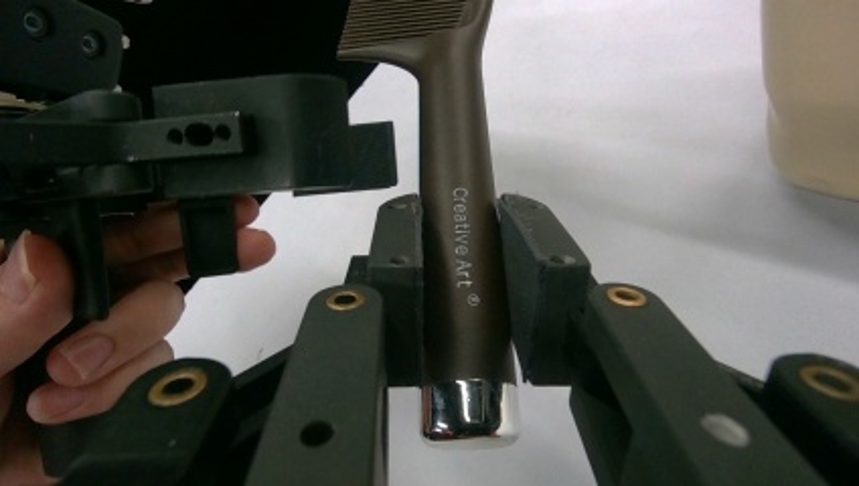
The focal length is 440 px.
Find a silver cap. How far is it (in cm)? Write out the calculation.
Position in the image: (469, 406)
Endpoints: (422, 414), (517, 414)
Size in pixels = 517 - 422 = 95 px
Physical size ~ 1.8 cm
Depth = focal length * physical size / size in pixels = 440 * 1.8 / 95 = 8.3 cm
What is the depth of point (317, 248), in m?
0.32
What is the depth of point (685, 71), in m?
0.22
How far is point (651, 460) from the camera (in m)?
0.05
